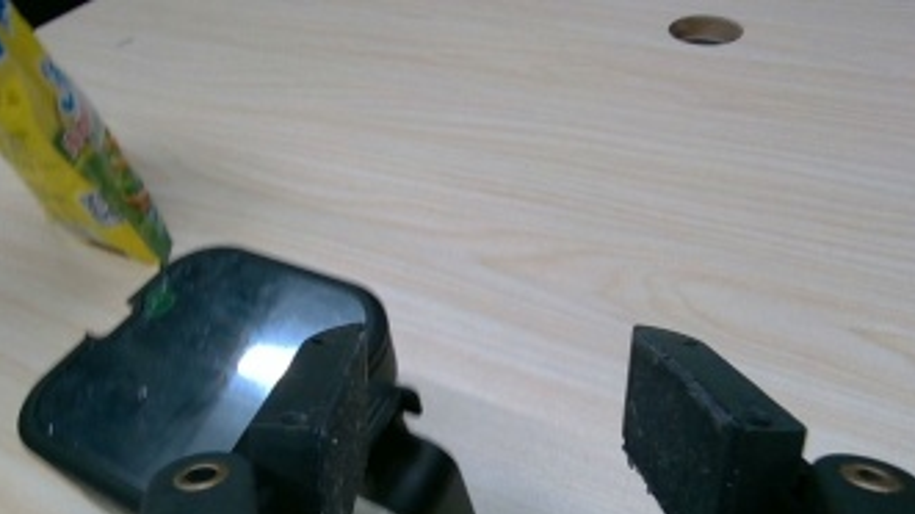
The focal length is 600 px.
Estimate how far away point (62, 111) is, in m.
0.245
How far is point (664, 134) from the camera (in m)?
0.339
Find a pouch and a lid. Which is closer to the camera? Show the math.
Pouch: at (40, 122), depth ≈ 24.0 cm
Lid: at (192, 366), depth ≈ 14.0 cm
Comparison: 14.0 < 24.0
Closer to the camera: lid
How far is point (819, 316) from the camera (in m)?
0.246
